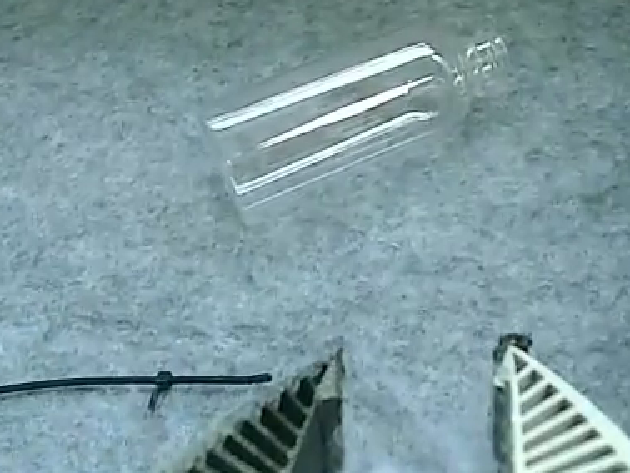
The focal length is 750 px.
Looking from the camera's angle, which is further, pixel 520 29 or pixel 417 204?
pixel 520 29

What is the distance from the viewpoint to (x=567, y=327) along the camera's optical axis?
22.8 centimetres

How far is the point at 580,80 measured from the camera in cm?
28.5

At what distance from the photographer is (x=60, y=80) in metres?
0.328

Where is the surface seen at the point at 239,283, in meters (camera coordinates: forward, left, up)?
(0.256, 0.026, -0.016)

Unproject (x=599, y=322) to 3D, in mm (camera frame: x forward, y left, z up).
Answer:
(227, -88, -26)

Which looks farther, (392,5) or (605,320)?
(392,5)

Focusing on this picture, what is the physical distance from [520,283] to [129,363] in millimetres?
129

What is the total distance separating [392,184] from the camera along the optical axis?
27.0 cm

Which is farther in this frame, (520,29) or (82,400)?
(520,29)

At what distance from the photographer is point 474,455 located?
21.0 centimetres

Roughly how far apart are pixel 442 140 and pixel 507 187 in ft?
0.105

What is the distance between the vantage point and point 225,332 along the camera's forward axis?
0.246m

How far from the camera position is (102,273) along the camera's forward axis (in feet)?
0.877

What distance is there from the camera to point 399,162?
276mm

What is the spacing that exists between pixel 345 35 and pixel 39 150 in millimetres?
132

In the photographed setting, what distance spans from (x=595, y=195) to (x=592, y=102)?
44 millimetres

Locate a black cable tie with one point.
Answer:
[100,382]
